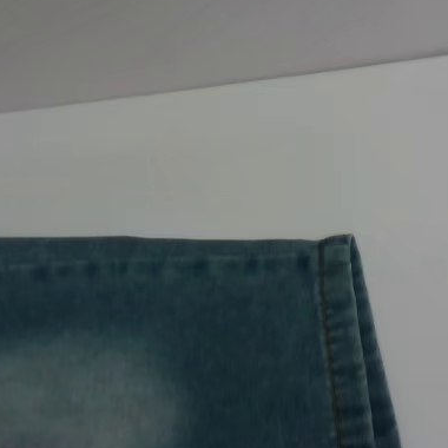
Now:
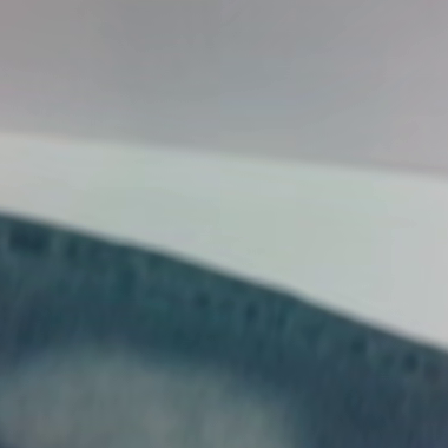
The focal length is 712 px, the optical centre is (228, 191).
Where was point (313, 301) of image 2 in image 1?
[153, 235]
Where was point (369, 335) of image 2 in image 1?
[210, 252]
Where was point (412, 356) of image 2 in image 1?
[252, 259]
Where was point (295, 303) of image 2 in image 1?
[136, 243]
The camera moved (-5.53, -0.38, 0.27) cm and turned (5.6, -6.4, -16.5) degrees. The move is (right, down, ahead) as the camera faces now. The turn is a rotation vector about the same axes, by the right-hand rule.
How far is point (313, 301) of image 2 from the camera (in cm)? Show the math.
Same point in image 1: (153, 235)
Lens distortion: small
Corrected for the turn = (153, 235) rotated by (-5.6, 6.4, 16.5) degrees = (212, 292)
Shift in x = 212 − 313 = -101 px
Pixels from centre = 212 − 228 = -16 px
Depth = (focal length × move right − pixels from centre × move ahead) ÷ shift = (712 × (-5.53) − (-16) × 0.27) ÷ (-101) = (-3937.36 − (-4.32)) ÷ (-101) = -3933.04 ÷ (-101) = 38.9 cm
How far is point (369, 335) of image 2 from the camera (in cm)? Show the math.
Same point in image 1: (210, 252)
Lens distortion: small
Corrected for the turn = (210, 252) rotated by (-5.6, 6.4, 16.5) degrees = (262, 326)
Shift in x = 262 − 369 = -107 px
Pixels from centre = 262 − 228 = 34 px
Depth = (focal length × move right − pixels from centre × move ahead) ÷ shift = (712 × (-5.53) − 34 × 0.27) ÷ (-107) = (-3937.36 − 9.18) ÷ (-107) = -3946.54 ÷ (-107) = 36.9 cm
